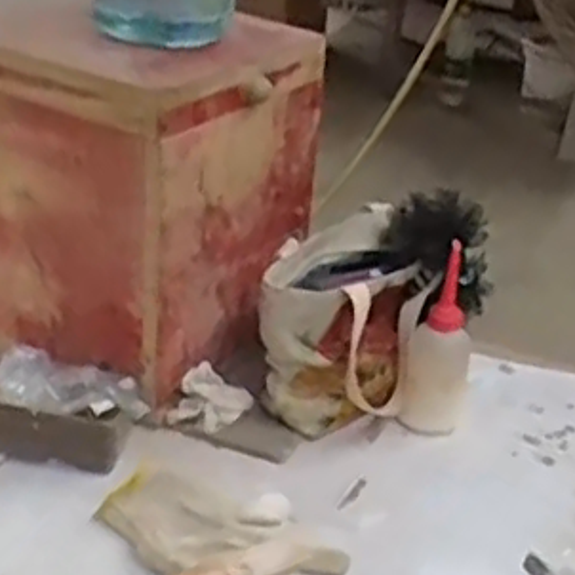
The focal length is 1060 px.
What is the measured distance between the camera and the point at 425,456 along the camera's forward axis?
939 mm

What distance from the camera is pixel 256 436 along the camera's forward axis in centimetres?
94.7

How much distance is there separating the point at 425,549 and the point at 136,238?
341 mm

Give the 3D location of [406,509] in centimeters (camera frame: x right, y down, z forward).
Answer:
(9.9, 18.4, 87.2)

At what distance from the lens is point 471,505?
0.887 metres

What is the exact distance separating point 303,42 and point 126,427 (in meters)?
0.375

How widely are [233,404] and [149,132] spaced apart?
0.262 m

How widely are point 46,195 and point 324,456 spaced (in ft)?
1.063

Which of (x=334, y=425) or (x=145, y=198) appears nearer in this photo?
(x=145, y=198)

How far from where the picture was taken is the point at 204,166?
883mm

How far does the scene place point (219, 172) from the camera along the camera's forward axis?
902 mm

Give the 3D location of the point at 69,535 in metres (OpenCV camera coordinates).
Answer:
(-0.168, 0.192, 0.833)

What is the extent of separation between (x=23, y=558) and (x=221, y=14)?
0.478 meters

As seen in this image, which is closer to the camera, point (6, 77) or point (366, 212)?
point (6, 77)

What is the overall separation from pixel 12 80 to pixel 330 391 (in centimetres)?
37.0

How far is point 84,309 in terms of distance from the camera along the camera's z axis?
0.945 m

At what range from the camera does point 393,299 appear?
3.323ft

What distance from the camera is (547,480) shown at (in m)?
0.925

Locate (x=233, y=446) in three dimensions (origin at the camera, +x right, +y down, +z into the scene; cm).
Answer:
(-4.7, 14.0, 93.6)

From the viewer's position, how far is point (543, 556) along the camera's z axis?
0.831 m
